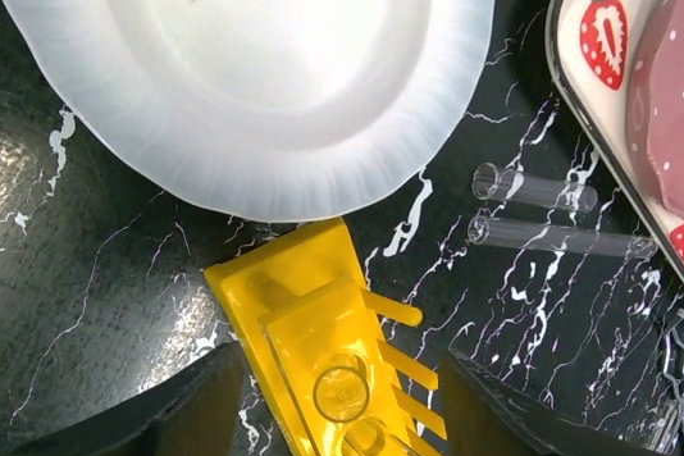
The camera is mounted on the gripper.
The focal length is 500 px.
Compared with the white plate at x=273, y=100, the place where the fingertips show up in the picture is lower.
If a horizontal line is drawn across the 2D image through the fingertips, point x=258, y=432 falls below it.
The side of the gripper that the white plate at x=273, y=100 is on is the left.
